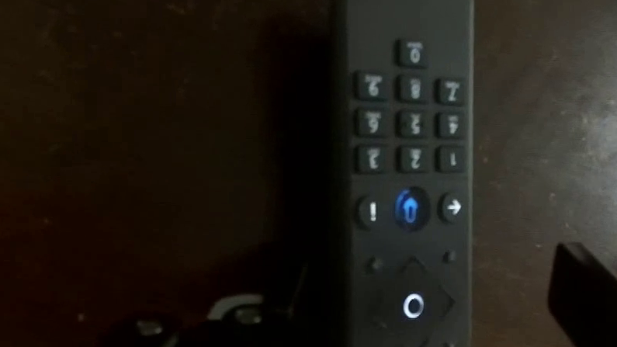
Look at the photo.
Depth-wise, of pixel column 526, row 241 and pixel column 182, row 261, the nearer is pixel column 182, row 261.
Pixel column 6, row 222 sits 5 inches from the camera.
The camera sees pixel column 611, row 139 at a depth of 9 inches.
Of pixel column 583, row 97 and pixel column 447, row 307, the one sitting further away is pixel column 583, row 97.
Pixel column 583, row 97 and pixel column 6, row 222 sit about 8 inches from each other.
